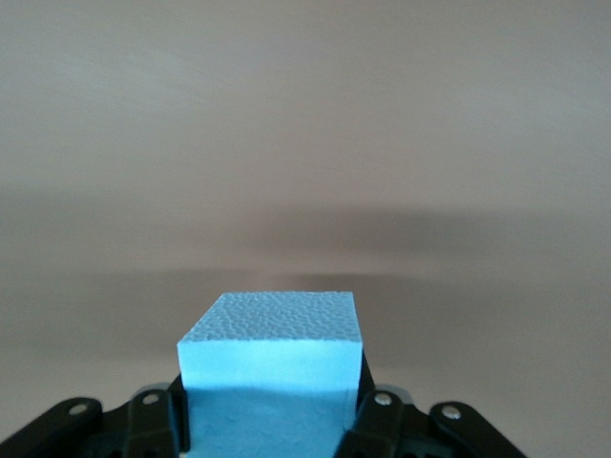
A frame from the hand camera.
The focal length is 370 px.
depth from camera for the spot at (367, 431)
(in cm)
9.6 centimetres
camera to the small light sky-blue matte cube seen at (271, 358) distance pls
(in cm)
11.5 centimetres
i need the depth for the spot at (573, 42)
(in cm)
22.2 centimetres
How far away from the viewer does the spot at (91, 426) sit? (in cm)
10.2 centimetres
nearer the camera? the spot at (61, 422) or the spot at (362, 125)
the spot at (61, 422)
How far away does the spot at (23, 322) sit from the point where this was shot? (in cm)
24.1 centimetres
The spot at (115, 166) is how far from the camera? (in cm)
22.4 centimetres
